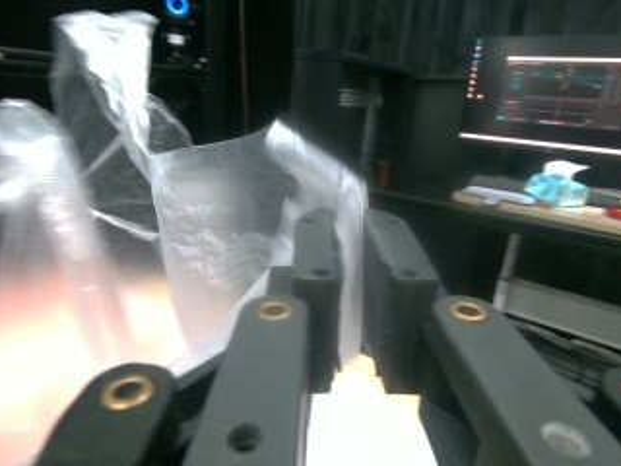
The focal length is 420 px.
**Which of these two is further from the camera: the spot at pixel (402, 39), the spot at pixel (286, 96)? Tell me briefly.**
The spot at pixel (402, 39) is further away.

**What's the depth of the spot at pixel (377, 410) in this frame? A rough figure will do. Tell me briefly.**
Maybe 0.4 metres.

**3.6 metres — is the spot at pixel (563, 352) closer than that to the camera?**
Yep

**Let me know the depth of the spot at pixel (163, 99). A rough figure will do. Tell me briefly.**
About 1.4 metres.

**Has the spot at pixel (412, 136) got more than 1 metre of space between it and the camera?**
Yep

